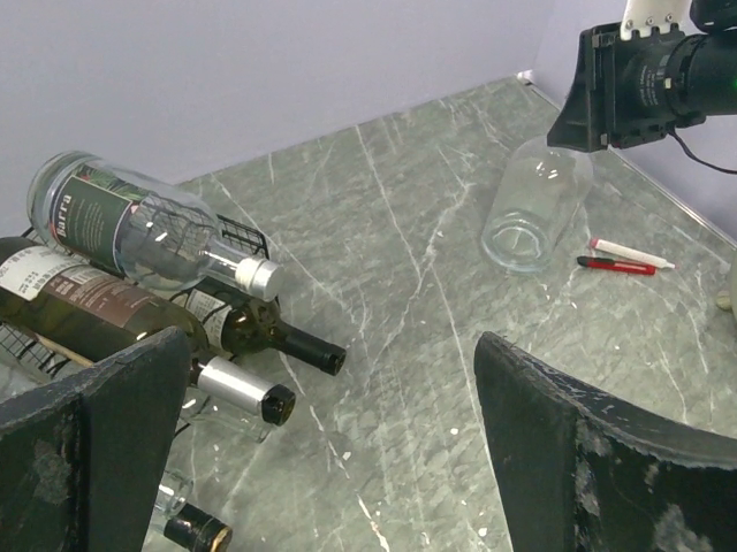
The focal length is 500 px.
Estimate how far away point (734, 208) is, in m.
0.699
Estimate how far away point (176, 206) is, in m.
0.428
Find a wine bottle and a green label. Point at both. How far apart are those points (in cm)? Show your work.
Wine bottle: at (245, 327), depth ~ 50.0 cm
Green label: at (96, 200), depth ~ 41.6 cm
Offset across the image ~ 15.8 cm
Depth offset = 50.0 - 41.6 = 8.4 cm
Distance = sqrt(offset across the image**2 + depth offset**2) = sqrt(15.8**2 + 8.4**2) = 17.9 cm
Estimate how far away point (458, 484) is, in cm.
47.6
